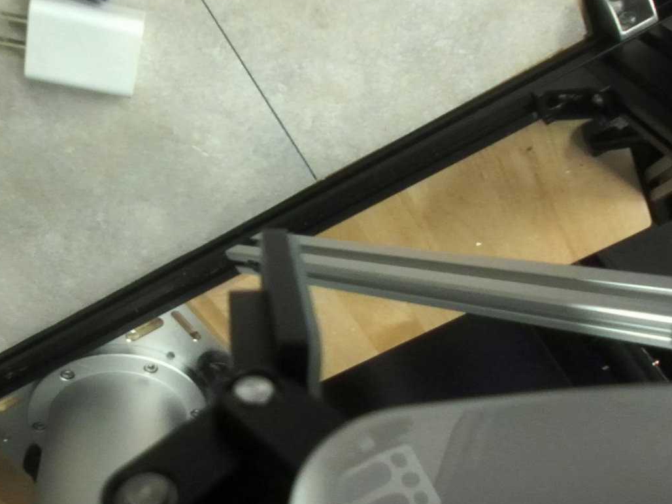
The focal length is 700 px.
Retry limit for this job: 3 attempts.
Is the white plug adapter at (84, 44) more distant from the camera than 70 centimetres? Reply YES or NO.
NO
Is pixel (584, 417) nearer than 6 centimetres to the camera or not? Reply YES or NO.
NO
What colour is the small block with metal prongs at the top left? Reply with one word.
White
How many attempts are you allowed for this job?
3 attempts
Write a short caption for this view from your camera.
A white plug adapter lies on a grey surface beside a black rail, wood and metal robot hardware.
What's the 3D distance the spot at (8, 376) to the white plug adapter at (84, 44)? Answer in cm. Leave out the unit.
23.5
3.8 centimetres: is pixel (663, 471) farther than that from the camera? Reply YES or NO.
YES
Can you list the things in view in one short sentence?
I can see a white plug adapter, a mottled grey surface, black and silver metal bars, a wooden board, a round silver metal part and black brackets.
